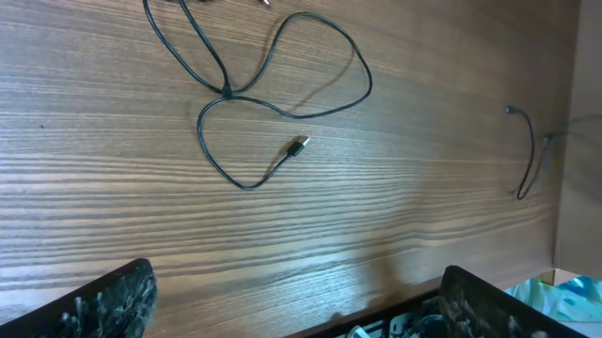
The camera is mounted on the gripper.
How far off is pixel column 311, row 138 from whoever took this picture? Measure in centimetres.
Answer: I'd estimate 37.1 centimetres.
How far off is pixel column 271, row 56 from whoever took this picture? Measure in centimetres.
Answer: Roughly 33.5 centimetres from the viewpoint.
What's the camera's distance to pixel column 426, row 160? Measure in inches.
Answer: Close to 19.1 inches.
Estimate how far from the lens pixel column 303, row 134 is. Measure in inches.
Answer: About 14.3 inches from the camera.
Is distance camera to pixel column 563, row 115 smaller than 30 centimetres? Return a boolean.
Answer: False
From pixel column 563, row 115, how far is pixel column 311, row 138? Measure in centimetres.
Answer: roughly 73.6 centimetres
